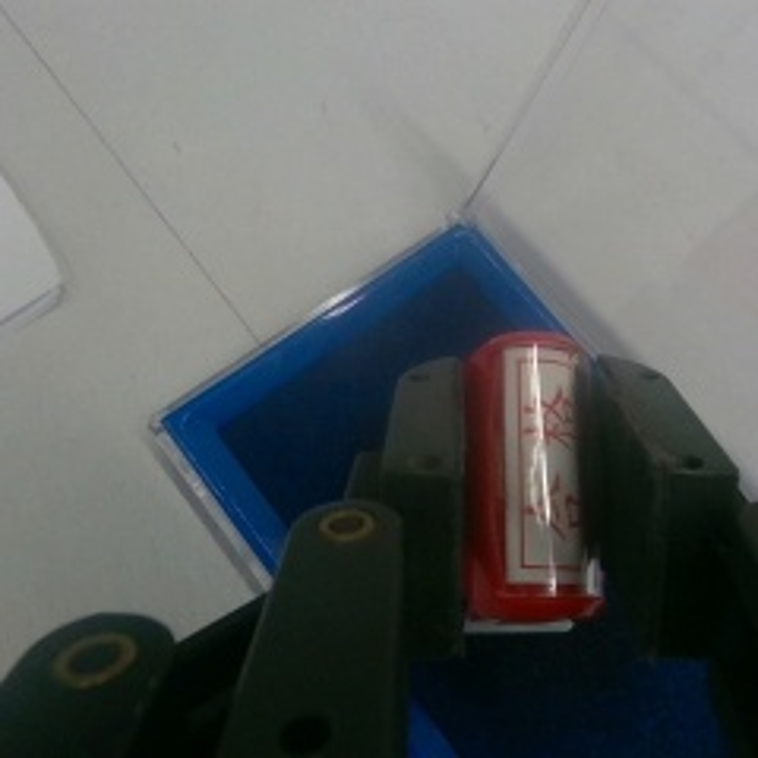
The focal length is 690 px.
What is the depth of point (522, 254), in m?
0.182
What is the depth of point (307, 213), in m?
0.179
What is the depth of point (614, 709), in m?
0.133
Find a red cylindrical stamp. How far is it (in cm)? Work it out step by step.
Location: (535, 582)
Edges: (532, 333), (532, 620)
Size in the image = 620 - 333 = 287 px
Physical size: about 3.8 cm
Depth = focal length * physical size / size in the image = 690 * 3.8 / 287 = 9.1 cm
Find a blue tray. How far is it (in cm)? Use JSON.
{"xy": [544, 693], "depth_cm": 13.2}
